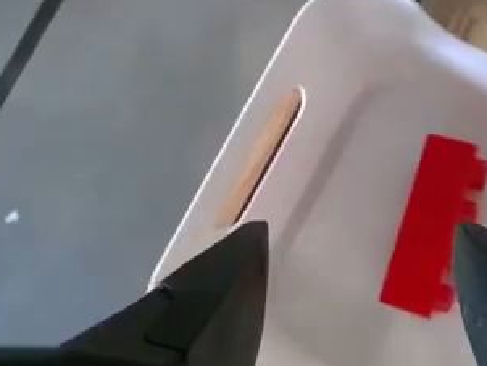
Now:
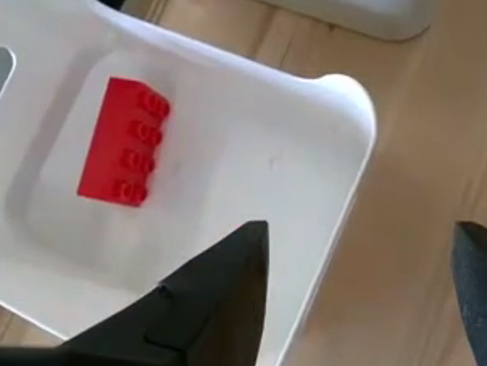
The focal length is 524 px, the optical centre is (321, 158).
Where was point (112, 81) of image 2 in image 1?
[431, 139]
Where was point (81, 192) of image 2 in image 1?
[383, 298]
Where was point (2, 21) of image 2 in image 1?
[308, 50]
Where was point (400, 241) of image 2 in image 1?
out of view
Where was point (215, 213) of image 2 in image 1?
out of view
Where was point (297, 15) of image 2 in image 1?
out of view
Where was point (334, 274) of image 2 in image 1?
out of view
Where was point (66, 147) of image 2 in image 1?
[329, 215]
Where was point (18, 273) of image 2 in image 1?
out of view
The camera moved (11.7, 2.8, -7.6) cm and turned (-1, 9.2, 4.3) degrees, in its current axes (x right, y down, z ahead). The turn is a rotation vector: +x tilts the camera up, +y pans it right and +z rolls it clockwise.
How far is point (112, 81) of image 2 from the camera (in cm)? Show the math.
Match in image 1: (431, 139)
Lens distortion: small
With the camera's turn undone = (431, 139) rotated by (1, -9.2, -4.3) degrees = (343, 125)
Disparity in x = 343 - 112 = 231 px
Pixels from centre = 343 - 321 = 22 px
Depth = (focal length · move right - pixels from centre · move ahead) / disparity = (524 · 11.7 - 22 · (-7.6)) / 231 = (6130.8 - (-167.2)) / 231 = 6298 / 231 = 27.3 cm
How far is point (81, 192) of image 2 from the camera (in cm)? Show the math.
Match in image 1: (383, 298)
Lens distortion: small
With the camera's turn undone = (383, 298) rotated by (1, -9.2, -4.3) degrees = (308, 285)
Disparity in x = 308 - 81 = 227 px
Pixels from centre = 308 - 321 = -13 px
Depth = (focal length · move right - pixels from centre · move ahead) / disparity = (524 · 11.7 - (-13) · (-7.6)) / 227 = (6130.8 - 98.8) / 227 = 6032 / 227 = 26.6 cm
